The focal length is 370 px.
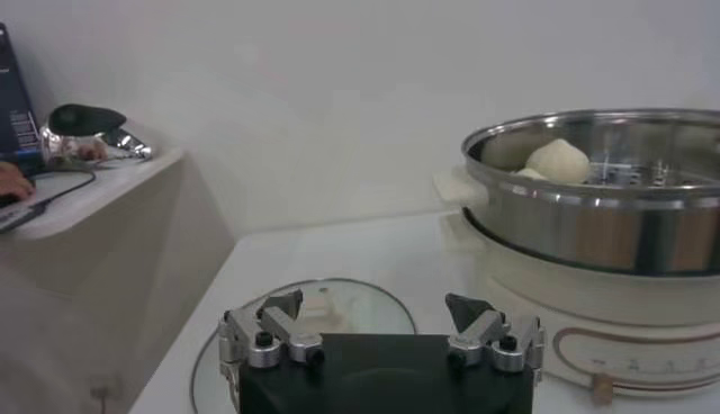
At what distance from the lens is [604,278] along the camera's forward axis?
29.8 centimetres

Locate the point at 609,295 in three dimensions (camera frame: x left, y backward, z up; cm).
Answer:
(-20.6, -30.5, -7.2)

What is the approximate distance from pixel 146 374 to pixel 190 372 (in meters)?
0.666

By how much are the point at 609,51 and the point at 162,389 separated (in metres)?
0.856

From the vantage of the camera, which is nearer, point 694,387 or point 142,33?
point 694,387

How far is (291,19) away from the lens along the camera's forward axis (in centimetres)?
64.7

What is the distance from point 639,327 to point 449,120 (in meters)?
0.485

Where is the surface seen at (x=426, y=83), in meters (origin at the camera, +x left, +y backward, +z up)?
(-0.121, -0.684, 0.230)

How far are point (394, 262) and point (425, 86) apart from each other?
0.330m

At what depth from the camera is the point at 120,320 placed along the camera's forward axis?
902 mm

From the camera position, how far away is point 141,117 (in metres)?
0.717

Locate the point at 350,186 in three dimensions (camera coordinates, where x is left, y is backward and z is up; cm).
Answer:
(2.3, -76.5, 4.6)

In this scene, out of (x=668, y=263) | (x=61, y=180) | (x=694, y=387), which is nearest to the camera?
(x=668, y=263)

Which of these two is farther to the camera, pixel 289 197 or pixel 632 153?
pixel 289 197

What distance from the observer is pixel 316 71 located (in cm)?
68.0

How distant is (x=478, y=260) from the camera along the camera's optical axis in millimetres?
406

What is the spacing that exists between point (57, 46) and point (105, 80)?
0.093 metres

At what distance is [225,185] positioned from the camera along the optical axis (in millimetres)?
768

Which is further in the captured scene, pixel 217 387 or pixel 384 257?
pixel 384 257

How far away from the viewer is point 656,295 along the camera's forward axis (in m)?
0.291

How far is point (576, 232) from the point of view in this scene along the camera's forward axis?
29.4cm

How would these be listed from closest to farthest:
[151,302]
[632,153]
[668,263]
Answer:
[668,263] → [632,153] → [151,302]

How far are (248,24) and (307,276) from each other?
454 millimetres
